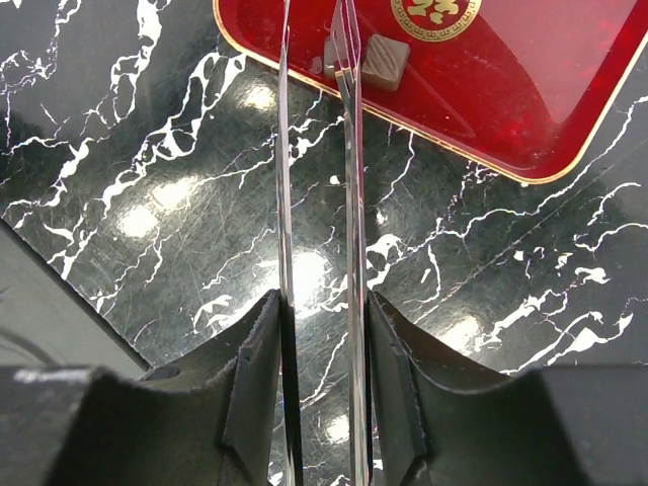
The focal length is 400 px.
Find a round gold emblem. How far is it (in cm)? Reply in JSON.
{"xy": [432, 20], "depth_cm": 24.2}
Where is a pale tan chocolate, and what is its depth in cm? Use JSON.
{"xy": [386, 58], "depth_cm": 23.3}
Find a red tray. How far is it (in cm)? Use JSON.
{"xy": [511, 83], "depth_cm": 24.7}
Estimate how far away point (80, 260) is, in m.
0.285
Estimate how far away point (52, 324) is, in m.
0.293
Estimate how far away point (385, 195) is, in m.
0.266
